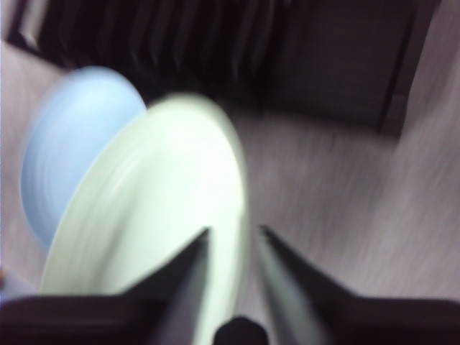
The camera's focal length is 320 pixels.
[request] Would a person facing the camera need to reach to their right to get the blue plate seen at <91, 104>?
[reply] Yes.
[request] Of right or left, which half of the picture lacks the part of the blue plate seen at <91, 104>?
[reply] Right.
